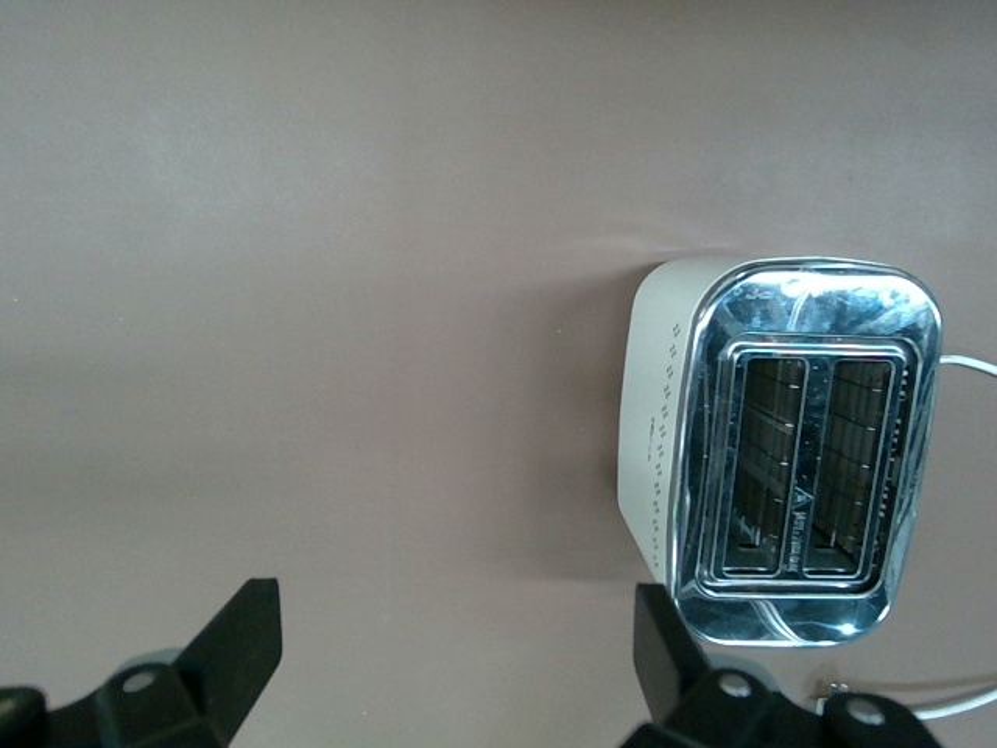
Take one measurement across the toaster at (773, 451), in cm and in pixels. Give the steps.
Real span ~ 24.1 cm
Endpoints: (756, 644), (791, 259)
Apparent span = sqrt((791 - 756)**2 + (644 - 259)**2) = 387 px
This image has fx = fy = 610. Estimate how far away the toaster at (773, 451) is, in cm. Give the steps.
Distance = focal length * real span / apparent span = 610 * 24.1 / 387 = 38.0 cm
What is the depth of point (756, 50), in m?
0.484
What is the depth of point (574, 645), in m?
0.583
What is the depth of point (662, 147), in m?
0.496
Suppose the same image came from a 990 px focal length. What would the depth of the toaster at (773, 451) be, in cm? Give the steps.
Distance = focal length * real span / apparent span = 990 * 24.1 / 387 = 61.7 cm
